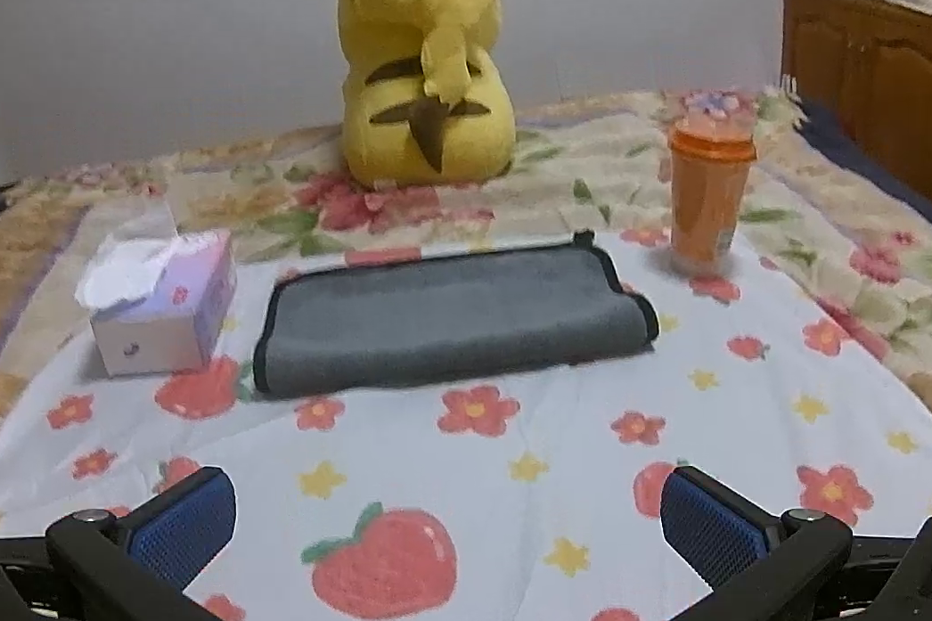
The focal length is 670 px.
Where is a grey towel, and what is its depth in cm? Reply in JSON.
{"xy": [449, 322], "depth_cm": 52.0}
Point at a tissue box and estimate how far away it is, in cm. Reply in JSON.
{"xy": [167, 303], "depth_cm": 48.0}
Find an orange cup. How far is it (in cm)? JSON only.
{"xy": [708, 198], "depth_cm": 55.6}
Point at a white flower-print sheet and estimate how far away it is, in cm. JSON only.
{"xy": [472, 469], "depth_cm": 39.8}
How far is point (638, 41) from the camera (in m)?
1.807
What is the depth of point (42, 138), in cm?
166.6
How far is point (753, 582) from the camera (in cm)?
7.6
